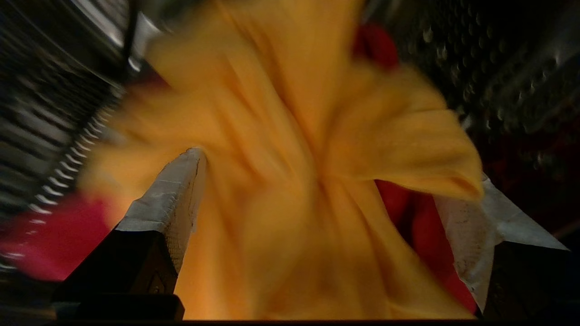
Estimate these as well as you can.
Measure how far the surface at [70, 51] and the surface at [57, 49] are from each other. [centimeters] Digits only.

1.6

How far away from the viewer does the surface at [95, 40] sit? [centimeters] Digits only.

43.8

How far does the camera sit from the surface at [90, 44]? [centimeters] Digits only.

43.3

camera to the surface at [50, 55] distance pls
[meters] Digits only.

0.388

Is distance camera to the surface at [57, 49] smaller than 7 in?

No.

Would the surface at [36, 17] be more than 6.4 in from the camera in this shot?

Yes.

